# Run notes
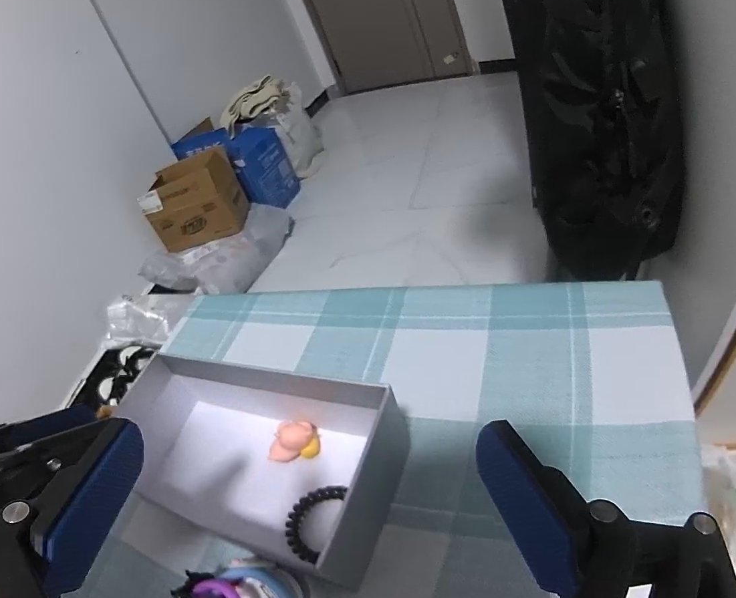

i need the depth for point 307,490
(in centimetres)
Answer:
22.9
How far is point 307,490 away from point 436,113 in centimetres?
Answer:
182.0
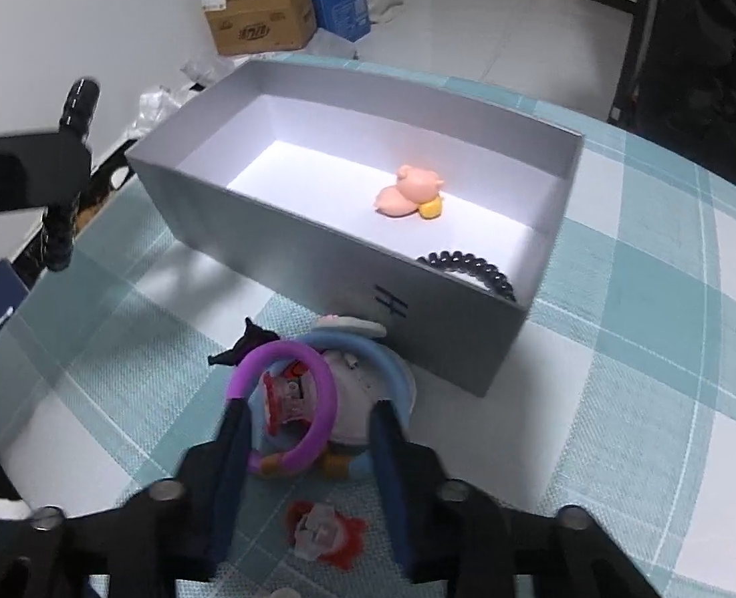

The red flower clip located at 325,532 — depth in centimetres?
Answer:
11.7
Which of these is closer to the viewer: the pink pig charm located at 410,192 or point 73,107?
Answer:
point 73,107
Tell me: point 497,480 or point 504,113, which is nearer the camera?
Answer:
point 497,480
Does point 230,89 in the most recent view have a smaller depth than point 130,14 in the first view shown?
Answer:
Yes
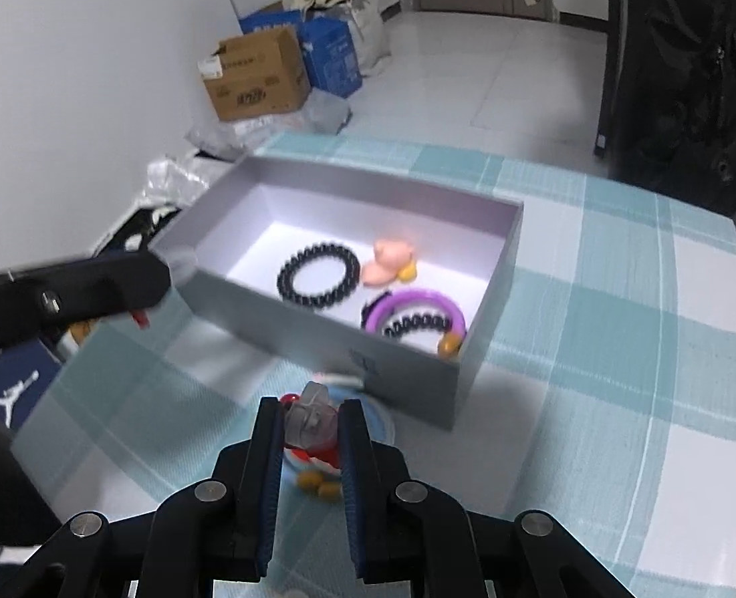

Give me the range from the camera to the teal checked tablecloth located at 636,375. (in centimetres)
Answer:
18.2
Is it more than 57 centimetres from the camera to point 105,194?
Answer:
Yes
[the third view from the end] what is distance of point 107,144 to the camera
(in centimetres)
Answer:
98.0
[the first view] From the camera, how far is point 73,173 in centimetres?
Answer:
88.4
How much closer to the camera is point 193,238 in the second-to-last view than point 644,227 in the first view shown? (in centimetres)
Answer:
14.1
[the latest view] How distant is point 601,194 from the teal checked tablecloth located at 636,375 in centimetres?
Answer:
15.1
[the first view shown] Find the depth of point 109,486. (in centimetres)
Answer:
7.4
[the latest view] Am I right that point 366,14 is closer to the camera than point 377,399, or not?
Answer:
No
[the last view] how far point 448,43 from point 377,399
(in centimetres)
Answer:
189.8
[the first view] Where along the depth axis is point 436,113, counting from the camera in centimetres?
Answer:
173.3
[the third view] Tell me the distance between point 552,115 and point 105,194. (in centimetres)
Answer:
132.1
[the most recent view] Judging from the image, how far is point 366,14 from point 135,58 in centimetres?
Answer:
85.0
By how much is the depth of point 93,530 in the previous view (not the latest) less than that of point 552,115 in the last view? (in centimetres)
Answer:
104.9
